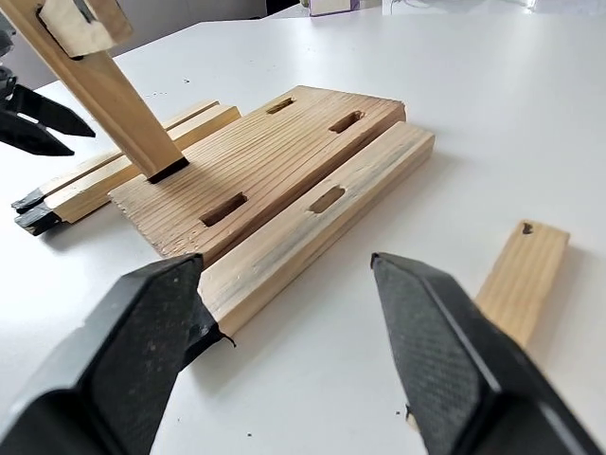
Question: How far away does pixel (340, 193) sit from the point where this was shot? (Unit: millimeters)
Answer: Approx. 189 mm

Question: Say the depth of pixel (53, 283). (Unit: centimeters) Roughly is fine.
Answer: Approx. 21 cm

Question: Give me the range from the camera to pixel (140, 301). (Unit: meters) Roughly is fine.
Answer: Approx. 0.06 m

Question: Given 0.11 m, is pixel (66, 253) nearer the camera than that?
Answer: No

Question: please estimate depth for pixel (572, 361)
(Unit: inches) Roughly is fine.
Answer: Approx. 5 in

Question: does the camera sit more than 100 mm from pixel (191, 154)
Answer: Yes

